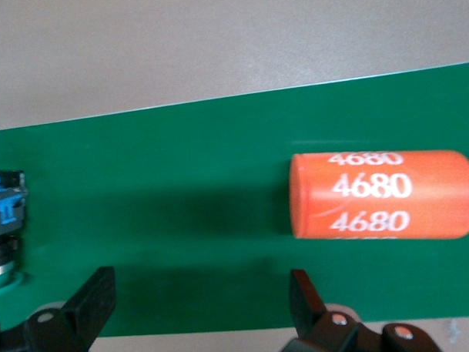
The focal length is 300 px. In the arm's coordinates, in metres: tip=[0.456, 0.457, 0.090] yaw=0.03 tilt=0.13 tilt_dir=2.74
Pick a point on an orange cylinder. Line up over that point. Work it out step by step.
Orange cylinder: pixel (362, 194)
Going straight down, the gripper lands at: (212, 259)
Offset right in the image ≈ 0.078 m
Offset up in the image ≈ 0.048 m
Image right, in the arm's axes = (cos(yaw), sin(yaw)) = (cos(0.03), sin(0.03)) = (1.000, 0.030)
Image up, in the arm's axes = (-sin(yaw), cos(yaw)) = (-0.030, 1.000)
Move = offset right · image right + offset up · image up = 0.078 · (1.000, 0.030) + 0.048 · (-0.030, 1.000) = (0.077, 0.050) m
New position = tip + move = (0.456, 0.457) + (0.077, 0.050) = (0.533, 0.507) m
Distance to move = √(0.077² + 0.050²) = 0.092 m
Lined up before the move (within 0.02 m)? 0.092 ≥ 0.02, so no
